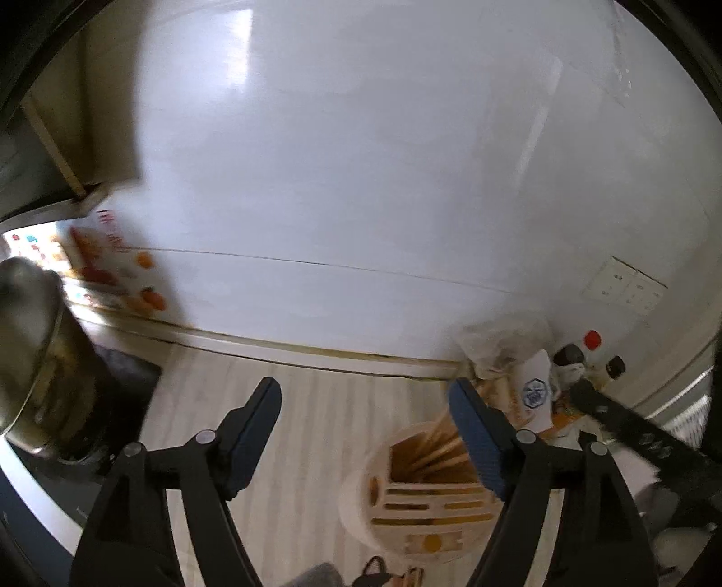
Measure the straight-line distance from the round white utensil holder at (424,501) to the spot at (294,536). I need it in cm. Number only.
24.6
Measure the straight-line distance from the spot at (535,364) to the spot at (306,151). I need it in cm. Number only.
40.3
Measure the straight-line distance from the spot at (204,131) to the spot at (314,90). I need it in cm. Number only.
11.7
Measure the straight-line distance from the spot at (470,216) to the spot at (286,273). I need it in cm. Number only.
23.1
